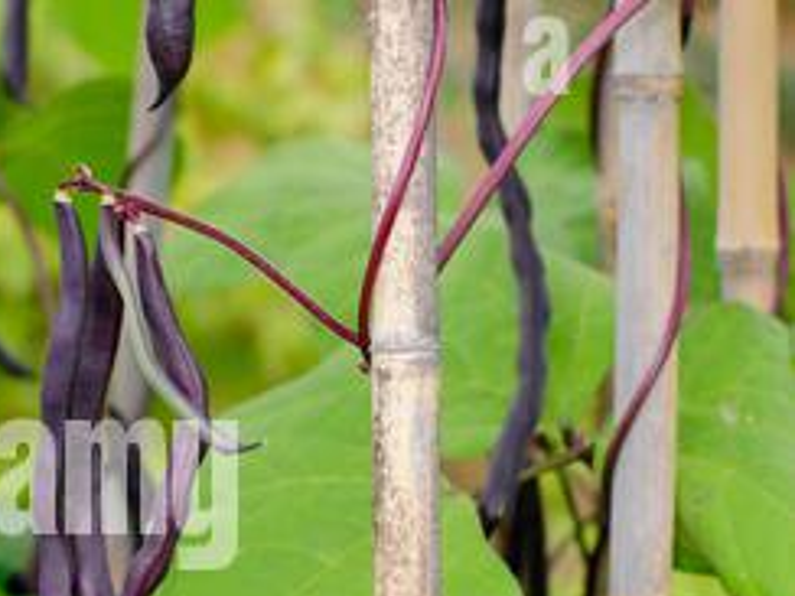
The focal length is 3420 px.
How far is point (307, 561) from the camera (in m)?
0.859
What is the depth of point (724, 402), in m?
0.904
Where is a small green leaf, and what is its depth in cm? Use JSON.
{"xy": [304, 584], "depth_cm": 85.3}
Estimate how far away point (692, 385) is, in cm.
91.3
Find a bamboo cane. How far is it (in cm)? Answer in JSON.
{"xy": [128, 411], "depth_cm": 105.5}
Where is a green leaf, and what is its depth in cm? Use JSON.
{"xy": [474, 301], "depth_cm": 94.5}
